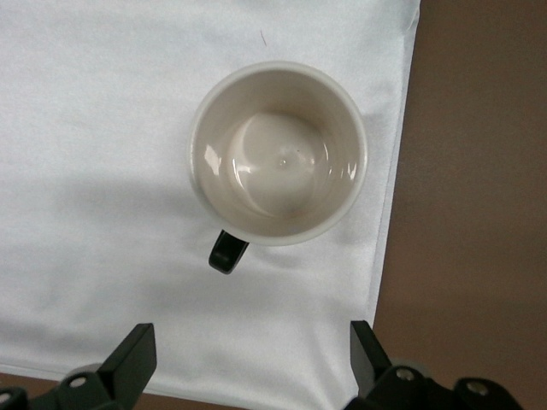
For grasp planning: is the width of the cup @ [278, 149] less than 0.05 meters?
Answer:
nope
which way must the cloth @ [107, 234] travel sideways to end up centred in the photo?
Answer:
right
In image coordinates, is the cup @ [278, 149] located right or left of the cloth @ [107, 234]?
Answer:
right
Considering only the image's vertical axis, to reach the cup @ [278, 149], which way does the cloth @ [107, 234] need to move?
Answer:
up
